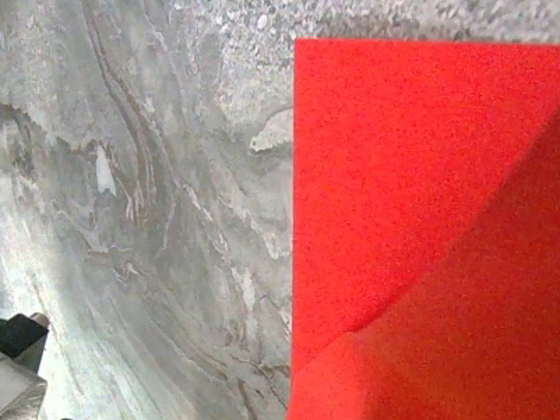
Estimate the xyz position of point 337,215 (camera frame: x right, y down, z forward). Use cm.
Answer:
(0.9, 0.1, 8.9)

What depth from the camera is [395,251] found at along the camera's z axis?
7.9 cm

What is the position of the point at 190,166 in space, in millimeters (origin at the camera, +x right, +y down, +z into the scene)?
(-22, -11, 143)

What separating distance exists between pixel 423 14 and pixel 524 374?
48 mm

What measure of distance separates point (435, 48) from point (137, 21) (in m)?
0.111

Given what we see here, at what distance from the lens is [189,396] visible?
0.556ft

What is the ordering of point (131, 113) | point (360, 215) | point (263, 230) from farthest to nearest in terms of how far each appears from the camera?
1. point (131, 113)
2. point (263, 230)
3. point (360, 215)

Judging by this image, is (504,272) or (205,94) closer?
(504,272)

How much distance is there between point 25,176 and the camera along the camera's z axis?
35.1 centimetres

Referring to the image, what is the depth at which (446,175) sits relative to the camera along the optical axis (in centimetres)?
7.0

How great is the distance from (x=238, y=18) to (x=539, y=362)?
8.7 centimetres

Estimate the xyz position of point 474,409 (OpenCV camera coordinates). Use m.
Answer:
(0.025, 0.026, 0.067)

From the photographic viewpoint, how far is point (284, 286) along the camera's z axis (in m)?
0.112

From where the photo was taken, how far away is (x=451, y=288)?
0.068 m

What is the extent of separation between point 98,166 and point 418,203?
6.49 inches

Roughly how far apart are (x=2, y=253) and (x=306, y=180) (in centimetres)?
49.4

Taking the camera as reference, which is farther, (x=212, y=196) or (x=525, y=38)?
(x=212, y=196)

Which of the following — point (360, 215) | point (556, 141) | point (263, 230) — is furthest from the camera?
point (263, 230)

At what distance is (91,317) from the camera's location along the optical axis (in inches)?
10.39

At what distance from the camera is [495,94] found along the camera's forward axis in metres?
0.063

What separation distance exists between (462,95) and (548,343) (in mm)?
32

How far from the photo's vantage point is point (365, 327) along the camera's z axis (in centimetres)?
8.4
